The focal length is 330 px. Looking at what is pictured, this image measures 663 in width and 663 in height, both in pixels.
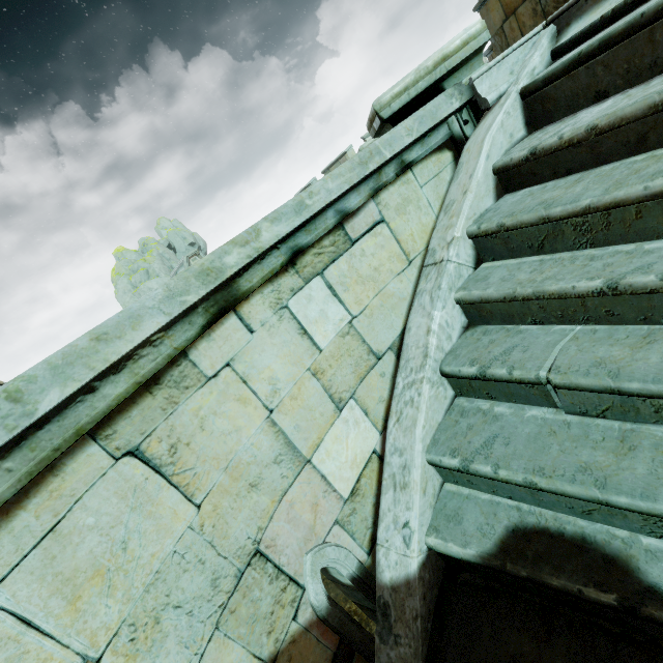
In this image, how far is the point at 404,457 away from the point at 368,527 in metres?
0.59

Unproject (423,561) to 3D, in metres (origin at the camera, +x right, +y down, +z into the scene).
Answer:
(0.52, 1.31, 1.88)

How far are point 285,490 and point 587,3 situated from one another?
3.48 metres

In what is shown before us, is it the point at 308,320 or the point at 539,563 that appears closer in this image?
the point at 539,563

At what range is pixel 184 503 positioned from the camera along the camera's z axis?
1.51 m

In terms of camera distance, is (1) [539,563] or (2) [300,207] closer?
(1) [539,563]

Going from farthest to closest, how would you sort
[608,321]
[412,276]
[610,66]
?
[412,276] → [610,66] → [608,321]

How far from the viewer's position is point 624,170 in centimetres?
162

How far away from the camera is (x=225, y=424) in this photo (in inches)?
68.7

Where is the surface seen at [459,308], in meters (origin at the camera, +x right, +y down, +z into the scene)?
(0.90, -0.16, 2.34)

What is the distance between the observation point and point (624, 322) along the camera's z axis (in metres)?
1.59

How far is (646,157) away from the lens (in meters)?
1.59

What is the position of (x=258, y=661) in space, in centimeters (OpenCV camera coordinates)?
(-34, 154, 155)

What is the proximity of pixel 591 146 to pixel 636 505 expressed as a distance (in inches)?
69.8

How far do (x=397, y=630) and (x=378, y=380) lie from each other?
143 centimetres

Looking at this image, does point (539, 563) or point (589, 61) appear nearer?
point (539, 563)

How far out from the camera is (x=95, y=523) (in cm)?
127

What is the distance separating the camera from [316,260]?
2275 mm

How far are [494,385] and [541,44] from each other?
2385 mm

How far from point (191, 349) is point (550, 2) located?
8.13 meters

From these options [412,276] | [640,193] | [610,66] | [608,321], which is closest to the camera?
[640,193]

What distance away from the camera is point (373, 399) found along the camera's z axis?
2467mm

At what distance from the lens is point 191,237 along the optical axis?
59.7 metres
